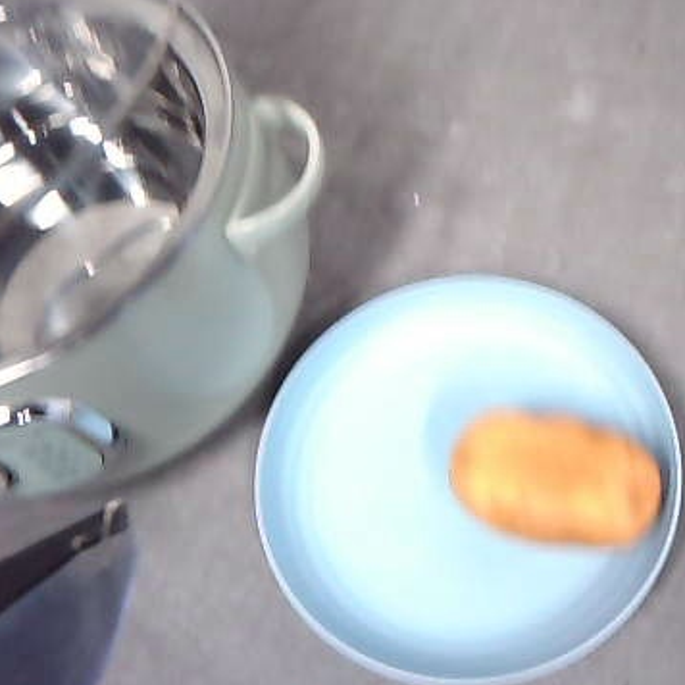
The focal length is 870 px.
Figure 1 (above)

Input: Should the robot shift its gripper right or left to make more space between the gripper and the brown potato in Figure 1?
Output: left
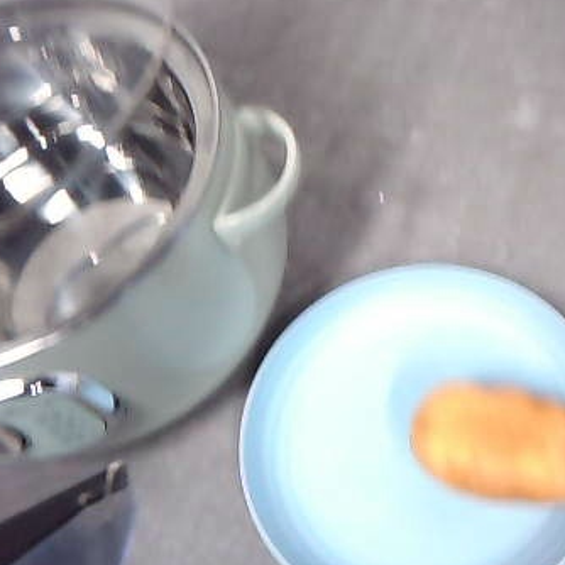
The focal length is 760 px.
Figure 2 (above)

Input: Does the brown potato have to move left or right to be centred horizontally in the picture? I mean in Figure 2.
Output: left
